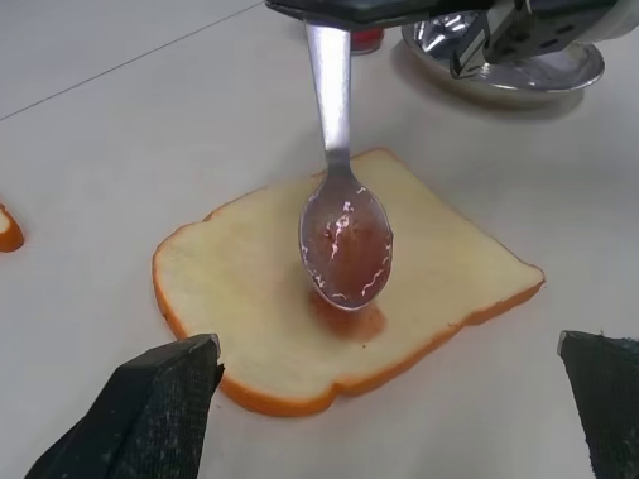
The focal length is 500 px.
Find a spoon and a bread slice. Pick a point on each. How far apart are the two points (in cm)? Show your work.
Spoon: pixel (344, 229), depth ≈ 14.9 cm
Bread slice: pixel (229, 277), depth ≈ 19.0 cm
Difference in the image plane ≈ 4.6 cm
Depth difference = 19.0 - 14.9 = 4.1 cm
Distance = √(difference in the image plane² + depth difference²) = √(4.6² + 4.1²) = 6.2 cm
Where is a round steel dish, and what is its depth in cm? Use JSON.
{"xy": [527, 84], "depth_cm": 32.7}
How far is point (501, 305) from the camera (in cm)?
20.1
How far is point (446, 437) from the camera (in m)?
0.168
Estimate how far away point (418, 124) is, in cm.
29.7
